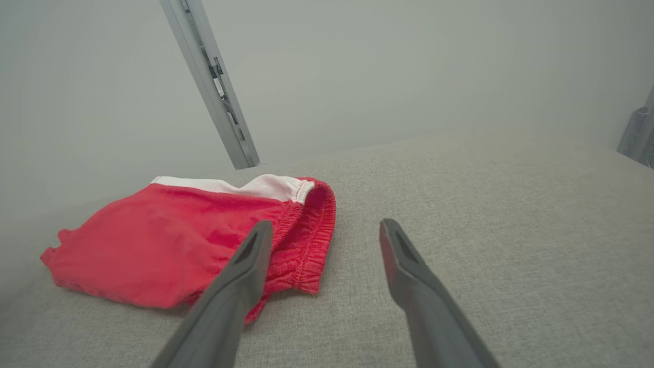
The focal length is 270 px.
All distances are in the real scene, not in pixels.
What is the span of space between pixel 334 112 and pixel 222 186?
0.425m

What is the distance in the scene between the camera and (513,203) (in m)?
0.228

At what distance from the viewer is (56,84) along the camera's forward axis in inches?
23.14

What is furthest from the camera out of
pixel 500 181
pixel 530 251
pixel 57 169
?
pixel 57 169

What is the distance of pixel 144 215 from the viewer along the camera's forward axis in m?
0.271

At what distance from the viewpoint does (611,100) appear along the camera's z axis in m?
0.619

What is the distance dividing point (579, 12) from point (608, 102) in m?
0.237

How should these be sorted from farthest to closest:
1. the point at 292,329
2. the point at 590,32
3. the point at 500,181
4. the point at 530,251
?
the point at 590,32
the point at 500,181
the point at 530,251
the point at 292,329

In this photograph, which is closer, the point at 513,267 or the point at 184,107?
the point at 513,267

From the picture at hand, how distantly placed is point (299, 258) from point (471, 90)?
2.012 ft

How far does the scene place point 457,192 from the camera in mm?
253

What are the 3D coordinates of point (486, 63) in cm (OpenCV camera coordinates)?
(33.9, -25.6, 58.7)

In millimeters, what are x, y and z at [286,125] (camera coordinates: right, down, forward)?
(-101, -142, 665)

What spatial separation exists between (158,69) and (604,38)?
950mm

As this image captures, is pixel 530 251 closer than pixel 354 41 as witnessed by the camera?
Yes

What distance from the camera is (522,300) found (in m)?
0.154

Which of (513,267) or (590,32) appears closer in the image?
(513,267)

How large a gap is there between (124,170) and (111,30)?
1.124 feet

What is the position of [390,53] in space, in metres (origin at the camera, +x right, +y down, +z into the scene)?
(0.131, -0.273, 0.580)

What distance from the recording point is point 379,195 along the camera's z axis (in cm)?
27.0

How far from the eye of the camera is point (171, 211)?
27.6 cm

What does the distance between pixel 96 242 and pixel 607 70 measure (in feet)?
3.132

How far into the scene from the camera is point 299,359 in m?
0.146
